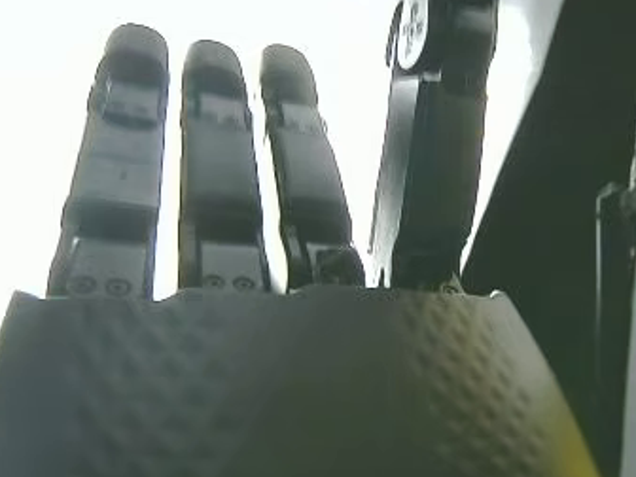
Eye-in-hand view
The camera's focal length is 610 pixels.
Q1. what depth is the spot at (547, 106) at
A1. 78.1 cm

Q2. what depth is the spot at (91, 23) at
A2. 34.8 cm

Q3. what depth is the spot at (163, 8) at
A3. 36.7 cm

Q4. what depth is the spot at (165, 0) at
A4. 36.6 cm

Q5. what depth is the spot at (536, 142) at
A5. 79.5 cm

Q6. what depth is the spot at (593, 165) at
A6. 75.2 cm

